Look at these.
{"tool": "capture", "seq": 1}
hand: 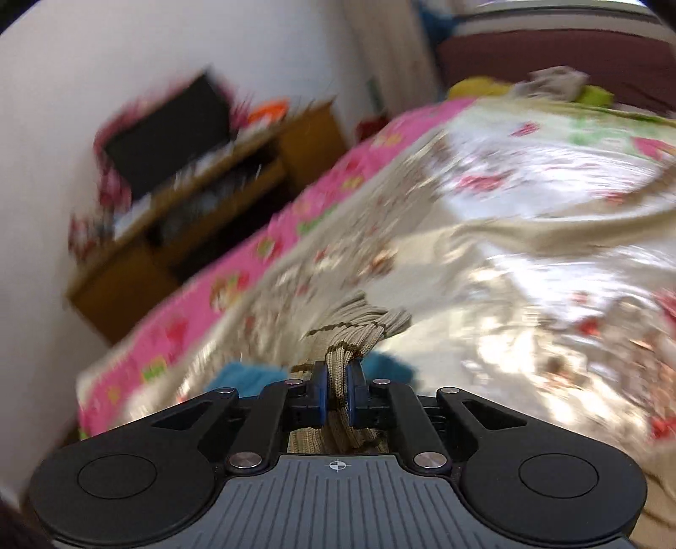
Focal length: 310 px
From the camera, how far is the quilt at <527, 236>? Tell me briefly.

The camera is 38.5cm from the quilt at <527, 236>.

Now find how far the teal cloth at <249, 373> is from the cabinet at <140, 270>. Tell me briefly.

I'd say 85.3cm.

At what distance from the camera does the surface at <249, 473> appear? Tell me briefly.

5.3cm or so.

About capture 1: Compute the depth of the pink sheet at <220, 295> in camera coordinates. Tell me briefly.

The camera is 60.8cm from the pink sheet at <220, 295>.

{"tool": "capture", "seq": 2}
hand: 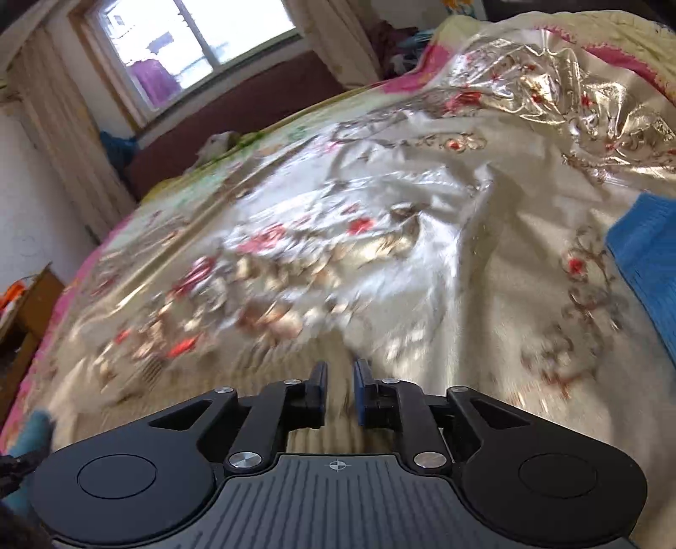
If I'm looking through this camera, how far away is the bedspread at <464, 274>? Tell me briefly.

The camera is 22.7cm from the bedspread at <464, 274>.

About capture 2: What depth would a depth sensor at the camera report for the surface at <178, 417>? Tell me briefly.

7.3cm or so.

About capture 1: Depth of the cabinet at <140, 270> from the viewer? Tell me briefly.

Depth: 93.7cm.

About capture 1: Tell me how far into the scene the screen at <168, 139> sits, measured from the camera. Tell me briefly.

About 112.2cm from the camera.

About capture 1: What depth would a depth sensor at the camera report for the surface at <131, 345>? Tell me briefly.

Approximately 57.1cm.

